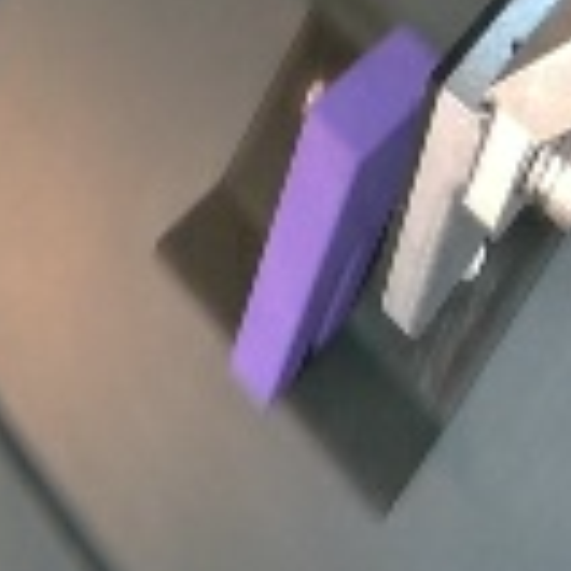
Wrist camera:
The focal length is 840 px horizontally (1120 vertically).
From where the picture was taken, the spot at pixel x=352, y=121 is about 247 mm away.
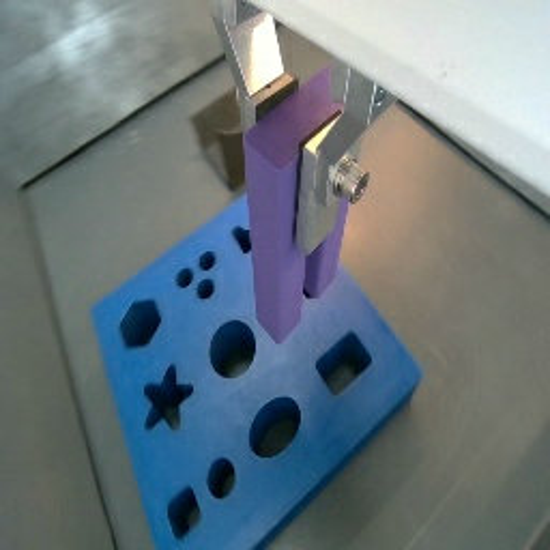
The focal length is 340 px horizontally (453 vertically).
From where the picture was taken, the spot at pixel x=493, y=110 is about 63 mm away.
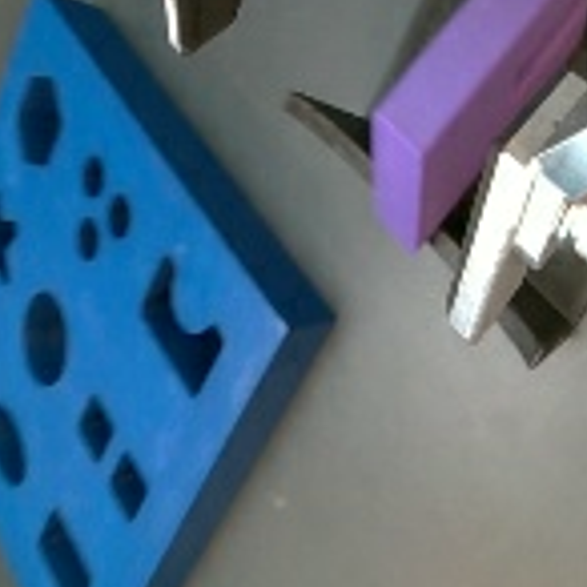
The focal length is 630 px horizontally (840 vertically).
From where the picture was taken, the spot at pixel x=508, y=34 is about 197 mm away.
